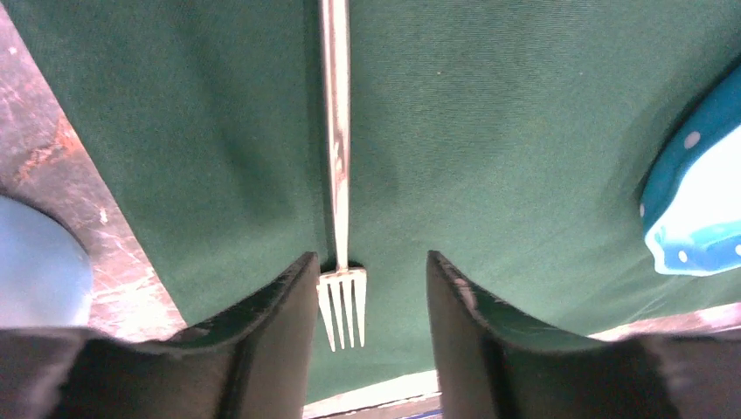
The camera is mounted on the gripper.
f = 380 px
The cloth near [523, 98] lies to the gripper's right.
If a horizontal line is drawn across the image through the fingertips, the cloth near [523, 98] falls above it.
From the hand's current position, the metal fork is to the left.
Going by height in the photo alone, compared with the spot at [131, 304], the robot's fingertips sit higher.
